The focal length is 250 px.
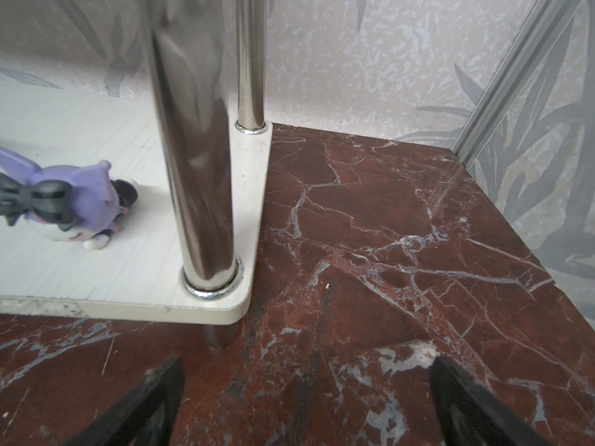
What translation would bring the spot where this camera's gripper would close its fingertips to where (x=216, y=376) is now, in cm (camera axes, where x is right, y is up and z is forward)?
(-5.2, -3.9, 6.5)

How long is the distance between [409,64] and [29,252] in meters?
0.469

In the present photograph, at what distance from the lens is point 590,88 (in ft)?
0.956

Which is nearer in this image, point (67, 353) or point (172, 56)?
point (172, 56)

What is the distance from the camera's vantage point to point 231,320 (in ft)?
0.421

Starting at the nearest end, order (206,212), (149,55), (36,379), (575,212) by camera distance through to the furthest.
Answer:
(149,55) → (206,212) → (36,379) → (575,212)

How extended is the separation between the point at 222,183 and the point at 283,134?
31.3 centimetres

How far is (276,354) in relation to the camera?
0.565ft

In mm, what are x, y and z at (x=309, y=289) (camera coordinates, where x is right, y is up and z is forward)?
(10, -52, 210)

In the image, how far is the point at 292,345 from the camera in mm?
178

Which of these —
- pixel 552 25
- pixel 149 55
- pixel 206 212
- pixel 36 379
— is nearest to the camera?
pixel 149 55

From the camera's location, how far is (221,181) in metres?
0.091

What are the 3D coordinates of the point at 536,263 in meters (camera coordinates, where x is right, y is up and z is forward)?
(0.263, -0.042, 0.270)

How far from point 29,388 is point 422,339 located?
253mm

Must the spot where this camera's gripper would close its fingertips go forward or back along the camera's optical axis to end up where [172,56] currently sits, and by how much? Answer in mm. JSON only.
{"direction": "back", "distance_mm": 37}

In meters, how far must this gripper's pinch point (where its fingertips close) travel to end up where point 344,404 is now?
0.090

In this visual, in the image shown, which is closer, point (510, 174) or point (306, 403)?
point (306, 403)

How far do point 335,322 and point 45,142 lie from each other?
0.811 ft

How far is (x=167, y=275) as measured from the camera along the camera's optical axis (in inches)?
5.06

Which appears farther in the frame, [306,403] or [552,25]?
[552,25]

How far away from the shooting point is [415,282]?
0.230 metres

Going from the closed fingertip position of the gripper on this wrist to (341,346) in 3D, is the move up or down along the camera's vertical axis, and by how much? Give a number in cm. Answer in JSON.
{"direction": "down", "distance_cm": 3.3}

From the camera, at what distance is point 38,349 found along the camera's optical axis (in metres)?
0.157

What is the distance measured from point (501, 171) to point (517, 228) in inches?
3.61

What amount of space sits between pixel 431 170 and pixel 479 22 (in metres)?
0.200

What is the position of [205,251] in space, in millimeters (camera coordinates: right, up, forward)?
(-38, -11, 106)

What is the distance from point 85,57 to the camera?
38.2 cm
